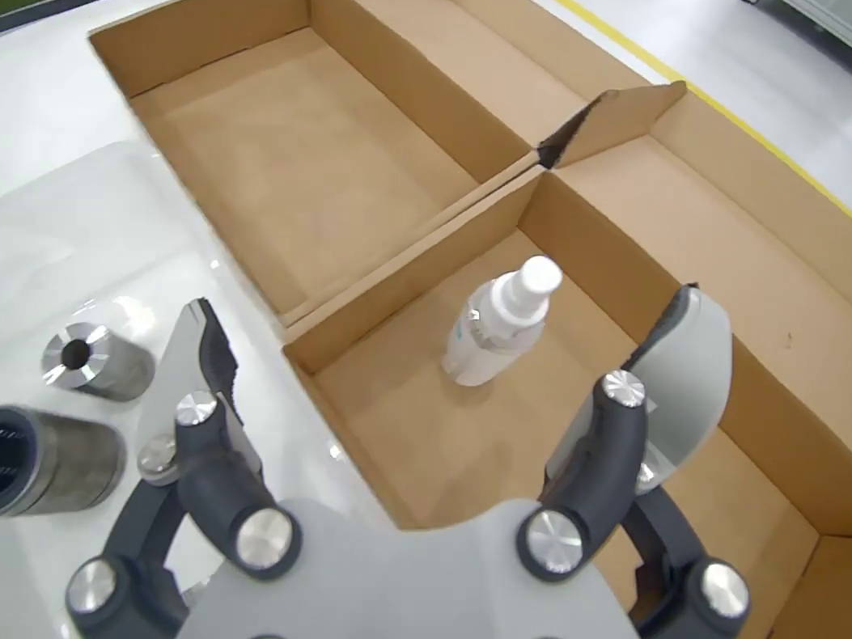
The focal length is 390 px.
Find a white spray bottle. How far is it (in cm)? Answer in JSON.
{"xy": [502, 323], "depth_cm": 17.1}
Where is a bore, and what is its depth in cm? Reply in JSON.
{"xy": [83, 359], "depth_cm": 21.5}
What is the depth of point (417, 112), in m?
0.36
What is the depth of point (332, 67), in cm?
39.3
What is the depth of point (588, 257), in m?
0.28
